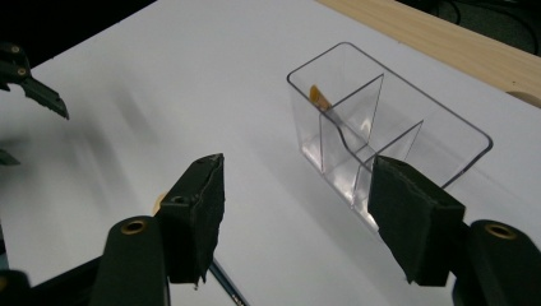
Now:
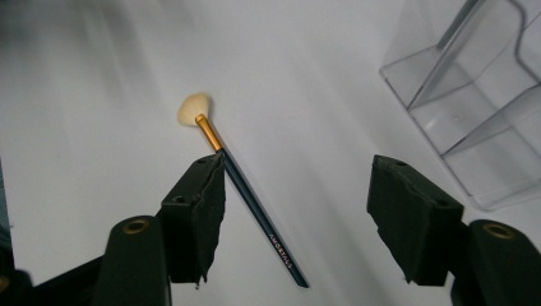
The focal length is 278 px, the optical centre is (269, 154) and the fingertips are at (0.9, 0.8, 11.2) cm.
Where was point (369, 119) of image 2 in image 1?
[296, 187]
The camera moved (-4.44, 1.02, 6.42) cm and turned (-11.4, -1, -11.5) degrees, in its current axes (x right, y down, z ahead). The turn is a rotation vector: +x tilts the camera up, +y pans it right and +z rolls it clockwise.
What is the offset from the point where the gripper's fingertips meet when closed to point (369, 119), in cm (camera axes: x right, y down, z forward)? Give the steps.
Same point in image 1: (296, 187)
Lens distortion: small
Corrected for the turn = (296, 187) rotated by (11.4, 1, 11.5) degrees = (299, 137)
Disparity in x = 299 - 369 = -70 px
Pixels from centre = 299 - 269 = 30 px
Depth = (focal length × move right - pixels from centre × move ahead) / disparity = (278 × (-4.44) - 30 × 6.42) / (-70) = (-1234.32 - 192.6) / (-70) = -1426.92 / (-70) = 20.4 cm
Right of the camera = (x - centre x) × depth / focal length = (369 - 269) × 20.4 / 278 = 7.3 cm
Down from the camera = (y - centre y) × depth / focal length = (119 - 154) × 20.4 / 278 = -2.6 cm
From the fingertips = (right, down, depth) - fingertips = (7.3, -2.6, 20.4) - (0.9, 0.8, 11.2) = (6.4, -3.4, 9.2) cm
Would the fingertips close on that exact spot? no
